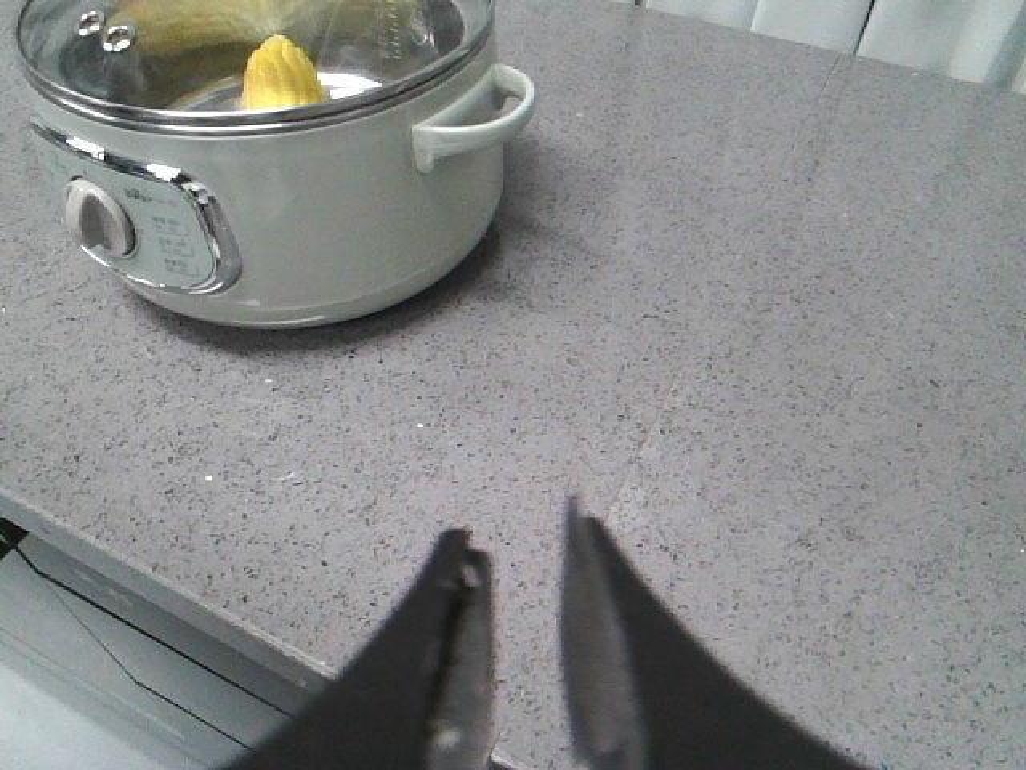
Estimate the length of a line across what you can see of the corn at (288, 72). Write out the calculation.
Physical size ≈ 4.0 cm
Opposite edges: (246, 72), (316, 72)
Apparent size = 316 - 246 = 70 px
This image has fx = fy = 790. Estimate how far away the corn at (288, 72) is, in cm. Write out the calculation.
Distance from the camera = focal length × physical size / apparent size = 790 × 4.0 / 70 = 45.1 cm
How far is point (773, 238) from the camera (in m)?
0.505
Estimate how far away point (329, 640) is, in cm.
32.5
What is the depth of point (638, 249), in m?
0.495
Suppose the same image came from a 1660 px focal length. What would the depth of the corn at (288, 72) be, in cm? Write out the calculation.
Distance from the camera = focal length × physical size / apparent size = 1660 × 4.0 / 70 = 94.9 cm
